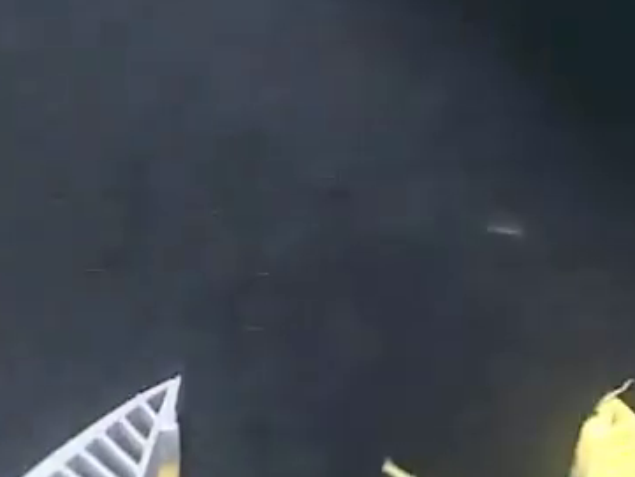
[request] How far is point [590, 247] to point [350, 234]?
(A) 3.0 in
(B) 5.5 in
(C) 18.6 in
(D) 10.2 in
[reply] A
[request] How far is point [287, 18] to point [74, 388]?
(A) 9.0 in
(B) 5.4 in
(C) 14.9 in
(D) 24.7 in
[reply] B
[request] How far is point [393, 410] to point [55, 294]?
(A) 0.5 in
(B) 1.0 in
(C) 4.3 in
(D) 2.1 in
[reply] C
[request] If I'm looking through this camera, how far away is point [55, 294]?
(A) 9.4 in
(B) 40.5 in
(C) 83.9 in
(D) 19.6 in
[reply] A
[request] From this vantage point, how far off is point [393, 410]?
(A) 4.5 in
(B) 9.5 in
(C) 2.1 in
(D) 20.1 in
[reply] B
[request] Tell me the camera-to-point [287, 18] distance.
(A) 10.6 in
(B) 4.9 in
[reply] A
